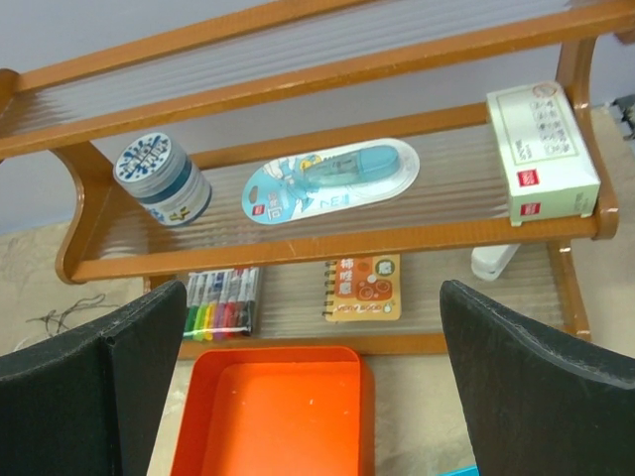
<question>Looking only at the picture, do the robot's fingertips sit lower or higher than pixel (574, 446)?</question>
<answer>The robot's fingertips are higher in the picture.</answer>
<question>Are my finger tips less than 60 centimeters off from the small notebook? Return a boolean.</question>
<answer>true</answer>
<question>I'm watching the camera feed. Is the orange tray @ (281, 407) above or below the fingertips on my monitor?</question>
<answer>The orange tray @ (281, 407) appears below the fingertips in the picture.</answer>
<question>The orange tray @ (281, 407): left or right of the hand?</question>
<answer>From what I can see, left.</answer>
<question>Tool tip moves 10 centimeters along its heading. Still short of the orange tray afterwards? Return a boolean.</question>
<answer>false</answer>
